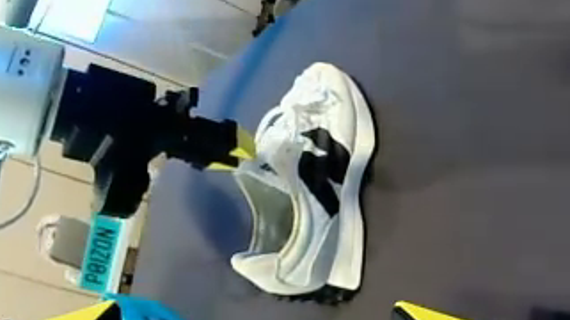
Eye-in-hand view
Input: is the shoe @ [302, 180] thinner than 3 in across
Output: nope
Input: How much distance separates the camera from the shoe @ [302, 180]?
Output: 14 in from the camera.
